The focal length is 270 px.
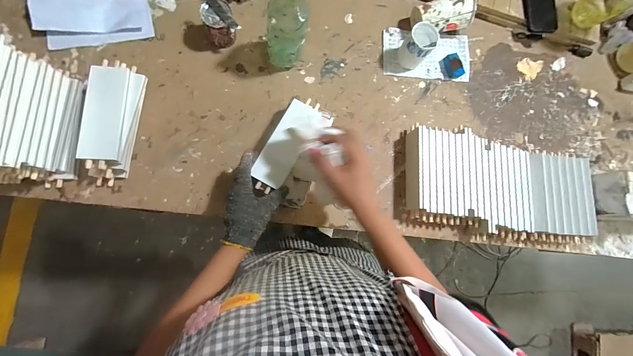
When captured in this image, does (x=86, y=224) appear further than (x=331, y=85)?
Yes

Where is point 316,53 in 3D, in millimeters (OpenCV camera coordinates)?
(-1, -297, 654)

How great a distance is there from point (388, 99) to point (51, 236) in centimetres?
158.2

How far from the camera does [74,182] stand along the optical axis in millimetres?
540

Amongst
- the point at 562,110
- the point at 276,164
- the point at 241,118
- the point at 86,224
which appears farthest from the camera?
the point at 86,224

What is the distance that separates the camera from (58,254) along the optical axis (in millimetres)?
1280

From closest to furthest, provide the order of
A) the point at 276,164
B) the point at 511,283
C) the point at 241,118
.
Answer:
1. the point at 276,164
2. the point at 241,118
3. the point at 511,283

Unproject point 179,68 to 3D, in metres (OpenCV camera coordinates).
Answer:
(-0.303, -0.241, 0.606)

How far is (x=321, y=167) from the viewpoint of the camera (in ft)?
1.39

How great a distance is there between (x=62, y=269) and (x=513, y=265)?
7.648 ft

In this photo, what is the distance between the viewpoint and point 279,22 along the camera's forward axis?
497 millimetres

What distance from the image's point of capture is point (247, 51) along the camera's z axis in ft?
2.08

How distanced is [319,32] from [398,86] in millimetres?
230

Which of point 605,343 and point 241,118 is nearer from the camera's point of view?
point 241,118

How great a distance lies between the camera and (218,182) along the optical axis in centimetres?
57.4

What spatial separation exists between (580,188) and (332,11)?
28.12 inches

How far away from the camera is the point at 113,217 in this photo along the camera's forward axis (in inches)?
49.71

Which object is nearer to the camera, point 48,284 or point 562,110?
point 562,110

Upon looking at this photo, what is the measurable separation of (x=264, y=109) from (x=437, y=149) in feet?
1.27

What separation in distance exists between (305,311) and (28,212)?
1.58 metres

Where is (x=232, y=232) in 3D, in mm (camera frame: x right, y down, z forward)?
(-143, 93, 467)

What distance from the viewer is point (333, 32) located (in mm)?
667

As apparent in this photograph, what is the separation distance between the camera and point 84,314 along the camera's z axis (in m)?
1.32
